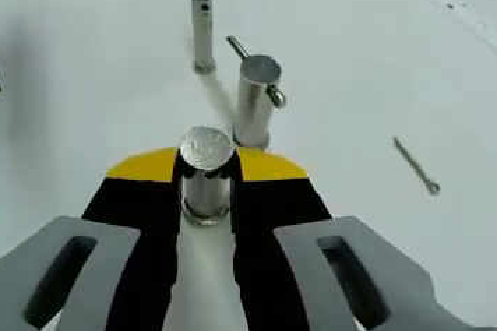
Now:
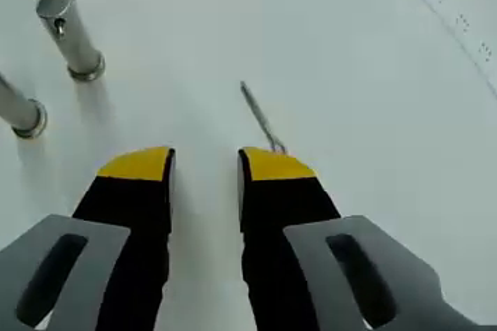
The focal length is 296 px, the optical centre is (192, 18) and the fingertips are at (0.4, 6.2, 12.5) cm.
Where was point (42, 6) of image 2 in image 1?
[246, 72]
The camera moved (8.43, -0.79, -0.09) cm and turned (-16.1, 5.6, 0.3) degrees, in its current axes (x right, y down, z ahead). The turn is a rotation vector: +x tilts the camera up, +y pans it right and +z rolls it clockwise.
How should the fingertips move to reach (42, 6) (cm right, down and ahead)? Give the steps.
In image 1: (246, 72)
Lens distortion: too large to triangulate
Depth by eye ≈ 13.3 cm
Right of the camera ≈ -7.4 cm
Down from the camera ≈ -0.6 cm
Offset = (right, down, depth) - fingertips = (-7.4, -0.6, 13.3) - (0.4, 6.2, 12.5) = (-7.8, -6.8, 0.8) cm
Between the fingers? no
